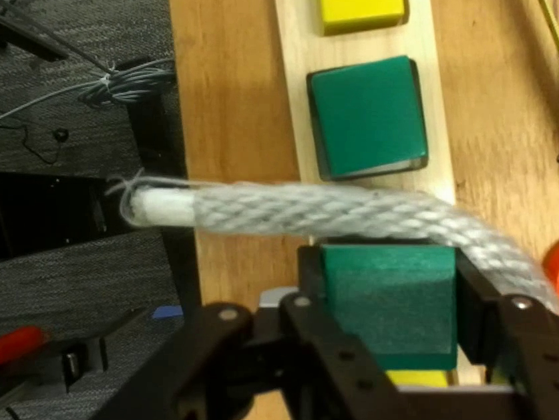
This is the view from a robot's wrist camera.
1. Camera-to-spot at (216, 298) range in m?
0.192 meters.
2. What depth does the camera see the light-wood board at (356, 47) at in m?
0.171 meters.
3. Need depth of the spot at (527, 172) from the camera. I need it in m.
0.182 meters.
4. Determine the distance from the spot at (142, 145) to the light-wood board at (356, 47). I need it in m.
0.956 meters.
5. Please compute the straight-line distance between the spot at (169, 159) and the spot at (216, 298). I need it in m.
0.911 meters.
